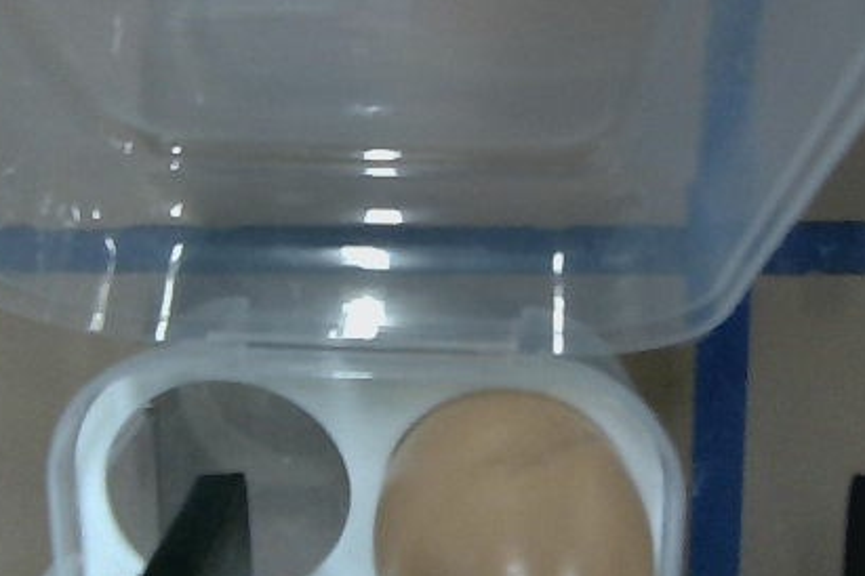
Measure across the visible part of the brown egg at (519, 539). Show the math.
Physical span ≈ 4.1 cm
Edge pixels: (375, 539), (651, 539)
Apparent span = 651 - 375 = 276 px
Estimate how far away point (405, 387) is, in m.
0.151
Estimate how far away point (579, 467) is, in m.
0.132
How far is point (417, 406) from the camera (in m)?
0.151
